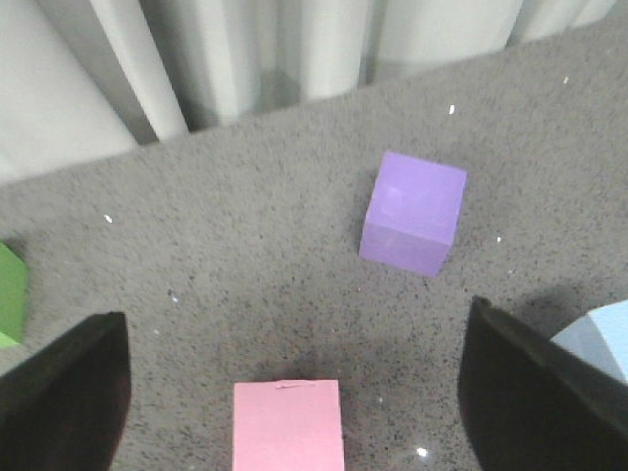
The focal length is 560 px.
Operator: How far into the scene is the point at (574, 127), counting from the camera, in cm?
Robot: 48.8 centimetres
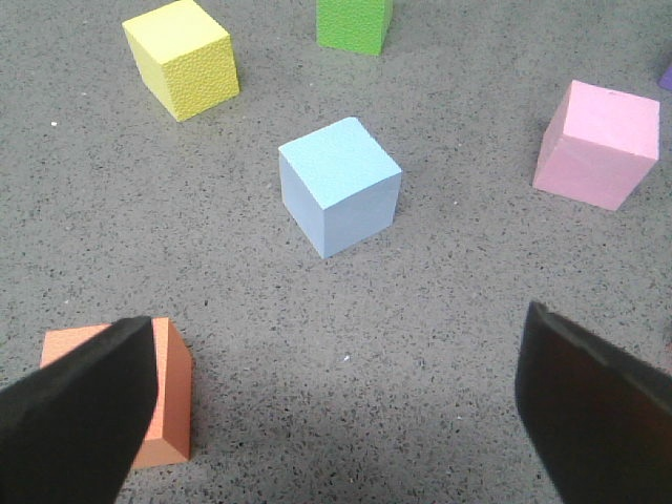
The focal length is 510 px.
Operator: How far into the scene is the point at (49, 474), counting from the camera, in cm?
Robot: 6.8 centimetres
